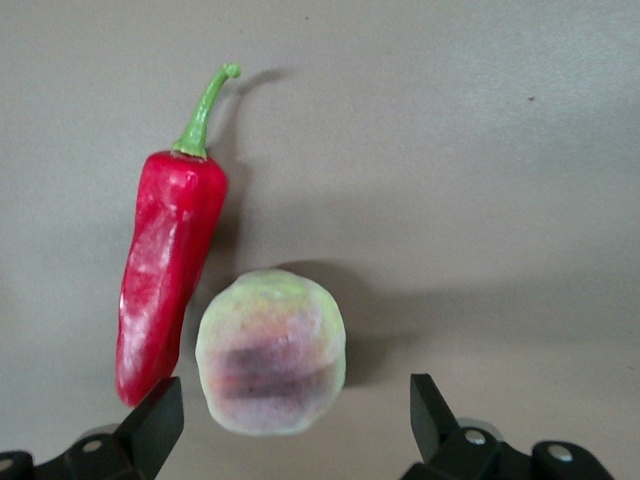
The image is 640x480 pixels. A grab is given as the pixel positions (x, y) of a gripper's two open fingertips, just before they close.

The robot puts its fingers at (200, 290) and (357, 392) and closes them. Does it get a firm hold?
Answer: Yes

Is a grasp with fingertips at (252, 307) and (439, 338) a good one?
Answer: No

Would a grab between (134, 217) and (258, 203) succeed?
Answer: Yes

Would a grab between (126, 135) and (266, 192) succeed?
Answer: No

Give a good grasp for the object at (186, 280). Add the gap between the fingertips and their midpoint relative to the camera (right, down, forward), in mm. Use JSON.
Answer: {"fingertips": [[130, 188], [244, 246]], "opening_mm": 71, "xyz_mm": [-73, -13, 207]}

